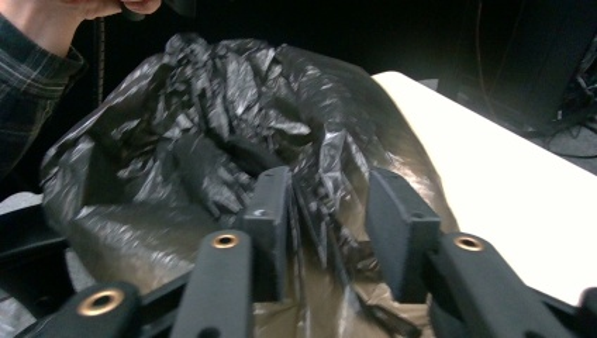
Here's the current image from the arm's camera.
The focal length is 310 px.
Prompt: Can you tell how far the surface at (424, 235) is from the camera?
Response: 2.8 inches

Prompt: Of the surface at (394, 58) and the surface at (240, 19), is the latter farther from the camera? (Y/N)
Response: N

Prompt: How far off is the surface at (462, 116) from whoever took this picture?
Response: 20.5 inches

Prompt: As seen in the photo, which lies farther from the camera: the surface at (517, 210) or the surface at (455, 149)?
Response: the surface at (455, 149)

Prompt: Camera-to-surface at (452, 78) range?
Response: 59.8 inches

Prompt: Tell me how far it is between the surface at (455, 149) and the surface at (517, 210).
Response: 4.9 inches

